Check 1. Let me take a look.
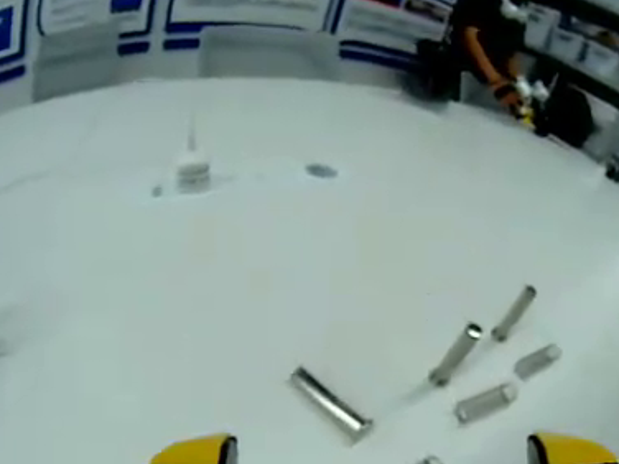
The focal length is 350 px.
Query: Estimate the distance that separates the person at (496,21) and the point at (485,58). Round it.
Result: 18cm
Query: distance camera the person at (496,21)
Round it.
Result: 108cm
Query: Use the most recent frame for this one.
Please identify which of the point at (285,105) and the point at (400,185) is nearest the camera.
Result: the point at (400,185)
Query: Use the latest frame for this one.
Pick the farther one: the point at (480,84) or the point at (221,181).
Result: the point at (480,84)
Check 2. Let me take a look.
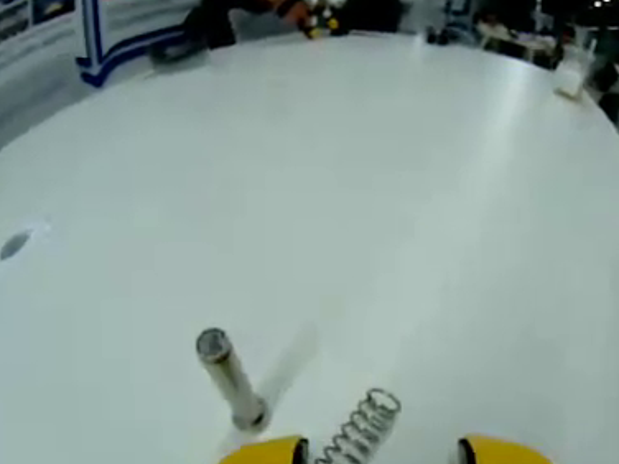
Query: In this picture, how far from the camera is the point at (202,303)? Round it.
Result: 19cm
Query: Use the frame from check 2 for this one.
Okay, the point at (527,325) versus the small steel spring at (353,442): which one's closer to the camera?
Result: the small steel spring at (353,442)
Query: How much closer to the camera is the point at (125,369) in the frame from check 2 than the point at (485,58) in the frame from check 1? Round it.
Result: 98cm
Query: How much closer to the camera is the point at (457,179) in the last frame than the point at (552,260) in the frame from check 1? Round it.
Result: 10cm
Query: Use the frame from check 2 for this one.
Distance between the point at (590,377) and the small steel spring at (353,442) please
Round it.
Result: 13cm
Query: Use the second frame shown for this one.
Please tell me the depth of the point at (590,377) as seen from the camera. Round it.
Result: 13cm
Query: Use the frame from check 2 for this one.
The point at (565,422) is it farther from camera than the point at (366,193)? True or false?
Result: false
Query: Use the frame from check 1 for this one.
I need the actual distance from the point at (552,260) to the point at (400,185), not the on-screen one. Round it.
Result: 24cm
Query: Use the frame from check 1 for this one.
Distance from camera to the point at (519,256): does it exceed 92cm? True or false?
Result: false
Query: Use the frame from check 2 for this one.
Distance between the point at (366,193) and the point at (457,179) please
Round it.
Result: 9cm
